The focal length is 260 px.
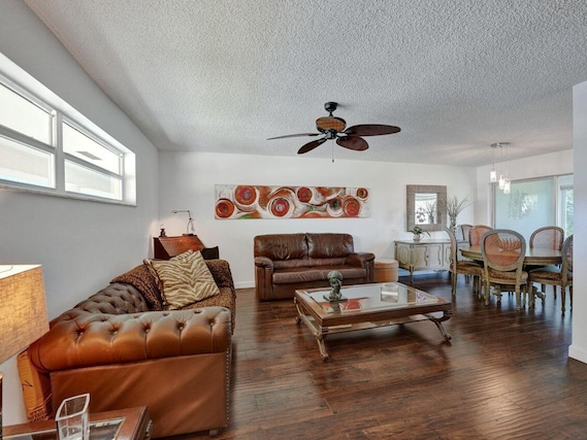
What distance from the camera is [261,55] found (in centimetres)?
181

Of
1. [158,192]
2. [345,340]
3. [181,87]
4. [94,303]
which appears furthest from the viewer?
[158,192]

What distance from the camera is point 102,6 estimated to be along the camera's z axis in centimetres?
138

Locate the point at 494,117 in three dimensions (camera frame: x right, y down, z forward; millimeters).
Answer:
(2304, -1173, 3024)

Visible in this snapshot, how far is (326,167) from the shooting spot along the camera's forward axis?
16.7 feet

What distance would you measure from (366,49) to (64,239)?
237 cm

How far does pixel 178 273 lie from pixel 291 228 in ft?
8.72

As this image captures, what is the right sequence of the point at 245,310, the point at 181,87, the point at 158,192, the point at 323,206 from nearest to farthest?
the point at 181,87
the point at 245,310
the point at 158,192
the point at 323,206

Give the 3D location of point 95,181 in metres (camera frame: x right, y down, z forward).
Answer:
(-1.83, -0.35, 2.38)

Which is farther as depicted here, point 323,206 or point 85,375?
point 323,206

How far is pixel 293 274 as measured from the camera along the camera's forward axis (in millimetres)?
3923

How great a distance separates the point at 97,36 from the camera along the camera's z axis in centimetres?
160

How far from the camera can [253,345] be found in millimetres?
2540

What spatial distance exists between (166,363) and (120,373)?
0.74ft

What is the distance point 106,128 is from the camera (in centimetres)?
235

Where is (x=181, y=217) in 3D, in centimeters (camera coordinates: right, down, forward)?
(-193, -4, 444)

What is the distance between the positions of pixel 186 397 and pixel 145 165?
3.11m

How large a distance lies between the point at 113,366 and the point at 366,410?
1.52m

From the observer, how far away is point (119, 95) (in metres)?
2.36

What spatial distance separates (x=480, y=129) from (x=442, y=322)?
2.49m

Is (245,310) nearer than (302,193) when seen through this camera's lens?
Yes

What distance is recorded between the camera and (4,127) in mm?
1355

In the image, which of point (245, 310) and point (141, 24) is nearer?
point (141, 24)
